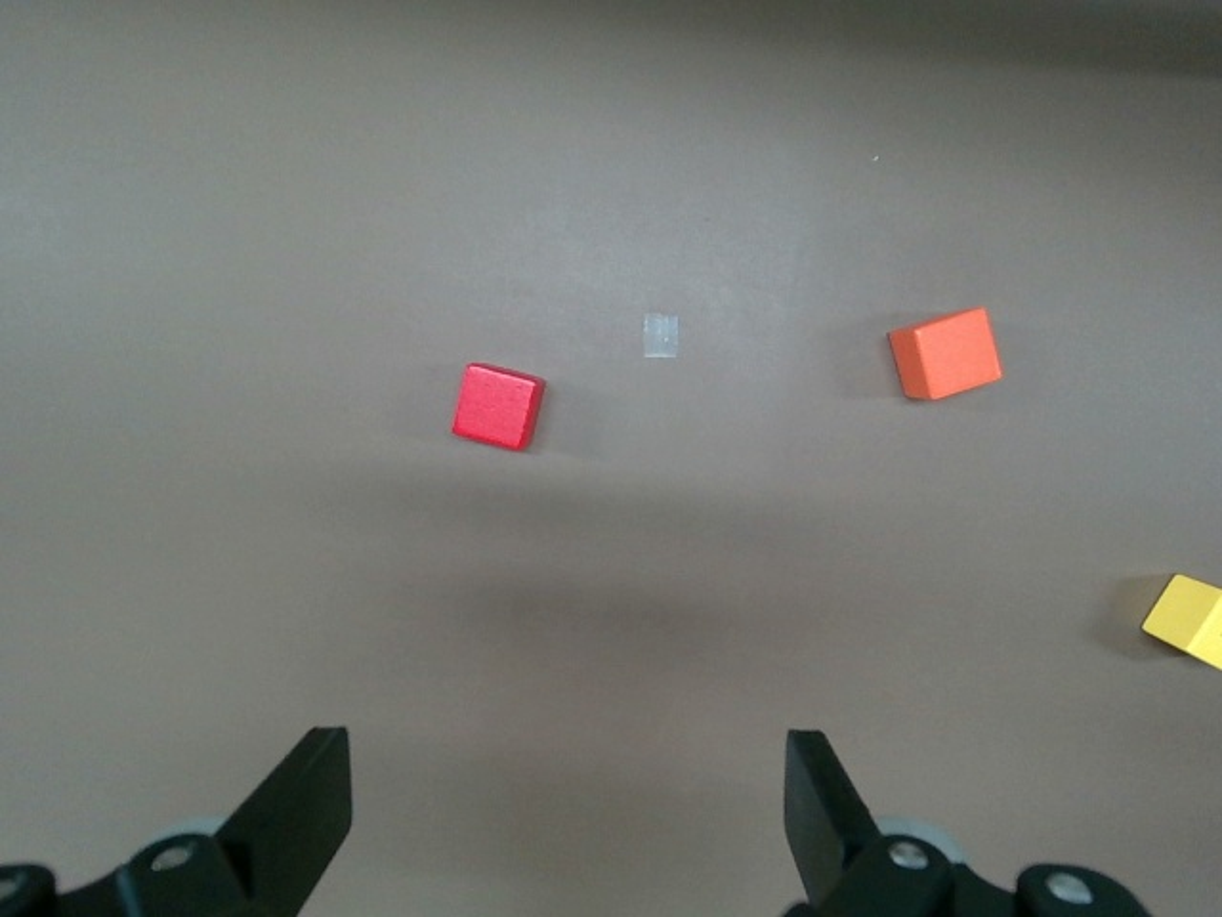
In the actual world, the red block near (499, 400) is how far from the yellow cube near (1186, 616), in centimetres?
Approx. 51.5 cm.
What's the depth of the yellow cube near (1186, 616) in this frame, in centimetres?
Approx. 53.2 cm.
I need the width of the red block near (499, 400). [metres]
Approx. 0.051 m.
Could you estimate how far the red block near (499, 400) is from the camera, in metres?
Approx. 0.483 m.
